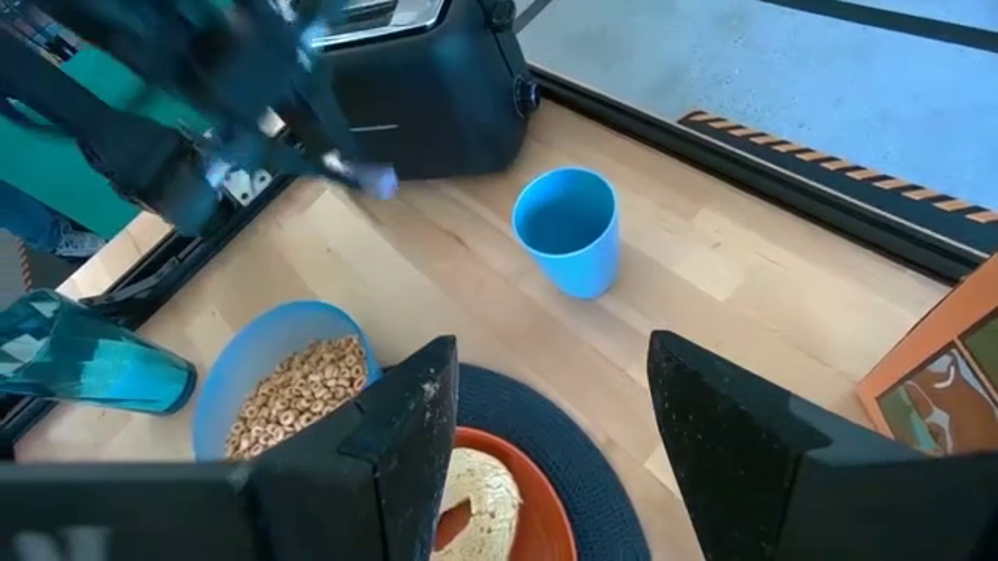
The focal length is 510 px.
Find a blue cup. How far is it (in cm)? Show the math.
Location: (566, 232)
Edges: (565, 169), (565, 292)
Size in pixels = 292 - 169 = 123 px
Physical size ≈ 10.0 cm
Depth = focal length × physical size / size in pixels = 510 × 10.0 / 123 = 41.5 cm
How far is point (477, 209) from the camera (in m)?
0.535
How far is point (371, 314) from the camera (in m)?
0.516
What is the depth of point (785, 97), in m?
1.483
